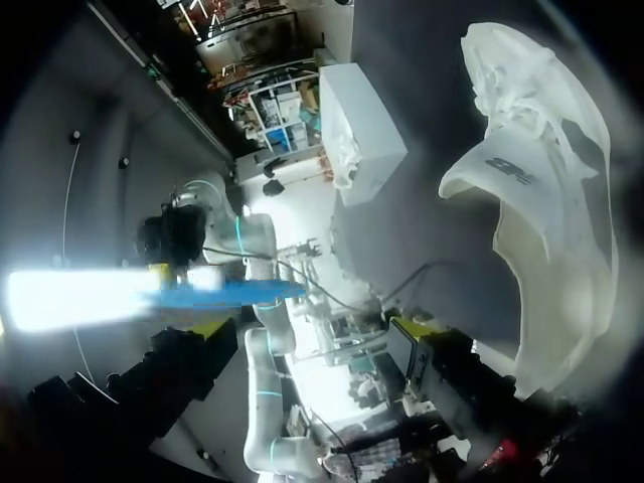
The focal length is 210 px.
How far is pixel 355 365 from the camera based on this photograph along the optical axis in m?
2.152

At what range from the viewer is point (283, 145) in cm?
470.0

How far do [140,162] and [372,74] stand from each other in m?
3.159

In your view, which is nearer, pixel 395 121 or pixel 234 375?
pixel 395 121

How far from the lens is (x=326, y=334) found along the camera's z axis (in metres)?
1.848

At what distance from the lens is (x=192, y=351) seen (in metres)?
0.066

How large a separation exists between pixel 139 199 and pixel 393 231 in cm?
300.1

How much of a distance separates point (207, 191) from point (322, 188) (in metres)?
4.776

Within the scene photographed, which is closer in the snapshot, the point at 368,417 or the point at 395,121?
the point at 395,121

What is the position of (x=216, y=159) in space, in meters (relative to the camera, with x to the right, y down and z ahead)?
(-2.251, -1.935, 4.240)

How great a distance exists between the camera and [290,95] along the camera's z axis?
286.1 cm

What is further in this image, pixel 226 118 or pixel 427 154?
pixel 226 118

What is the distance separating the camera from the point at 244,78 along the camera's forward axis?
7.880 feet

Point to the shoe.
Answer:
(548, 201)

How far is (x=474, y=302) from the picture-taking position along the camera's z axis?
268 millimetres

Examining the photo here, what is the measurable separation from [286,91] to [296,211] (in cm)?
273.7

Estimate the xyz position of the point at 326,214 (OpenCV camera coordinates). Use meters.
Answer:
(0.264, -0.672, 4.897)

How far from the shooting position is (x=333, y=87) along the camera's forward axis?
38.1 centimetres
